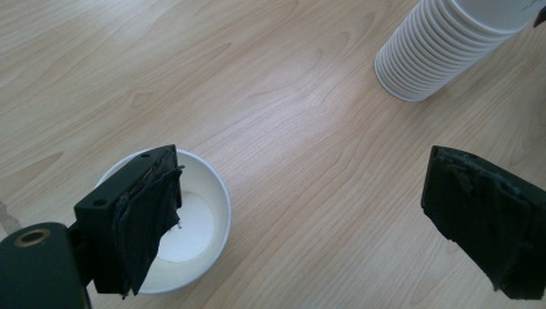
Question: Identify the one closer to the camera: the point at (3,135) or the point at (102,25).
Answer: The point at (3,135).

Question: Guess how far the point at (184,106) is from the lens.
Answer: 248 millimeters.

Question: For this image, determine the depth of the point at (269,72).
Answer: 275 millimeters.

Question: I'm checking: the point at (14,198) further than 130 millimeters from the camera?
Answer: Yes.

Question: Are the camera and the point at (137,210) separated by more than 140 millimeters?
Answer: No.

